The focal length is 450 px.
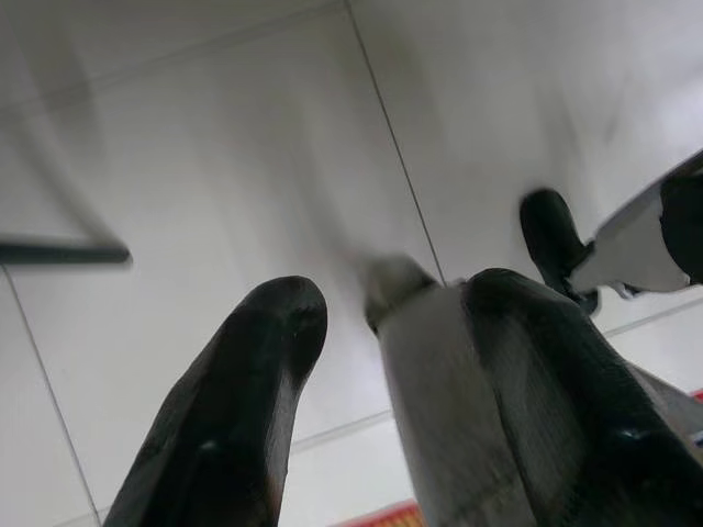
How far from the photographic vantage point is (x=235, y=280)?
0.619 metres

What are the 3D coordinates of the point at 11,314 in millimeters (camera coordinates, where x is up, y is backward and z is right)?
(-72, -630, -488)

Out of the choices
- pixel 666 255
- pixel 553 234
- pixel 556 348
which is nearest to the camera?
pixel 556 348

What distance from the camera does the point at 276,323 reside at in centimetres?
7.6

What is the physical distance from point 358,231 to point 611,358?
22.26 inches

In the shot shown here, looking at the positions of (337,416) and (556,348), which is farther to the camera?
(337,416)

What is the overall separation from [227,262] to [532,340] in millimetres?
587

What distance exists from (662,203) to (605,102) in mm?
325

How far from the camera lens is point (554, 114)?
2.067 feet

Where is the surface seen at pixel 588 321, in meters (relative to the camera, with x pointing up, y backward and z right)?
(-0.009, -0.071, 0.037)

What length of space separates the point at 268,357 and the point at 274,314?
0.040 ft

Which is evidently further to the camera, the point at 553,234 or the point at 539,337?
the point at 553,234

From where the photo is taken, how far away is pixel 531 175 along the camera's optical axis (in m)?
0.627

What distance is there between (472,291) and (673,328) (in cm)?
71.7

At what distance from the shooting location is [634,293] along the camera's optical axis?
55.1 cm

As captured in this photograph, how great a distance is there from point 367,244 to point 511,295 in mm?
544

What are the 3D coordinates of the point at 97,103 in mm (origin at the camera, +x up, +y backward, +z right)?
(232, -645, -375)

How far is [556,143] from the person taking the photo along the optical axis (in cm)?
62.9

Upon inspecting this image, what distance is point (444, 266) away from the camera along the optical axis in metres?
0.623

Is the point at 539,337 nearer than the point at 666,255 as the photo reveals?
Yes

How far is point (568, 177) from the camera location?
24.63 inches

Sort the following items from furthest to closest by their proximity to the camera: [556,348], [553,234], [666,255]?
[553,234] → [666,255] → [556,348]

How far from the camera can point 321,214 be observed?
2.048ft
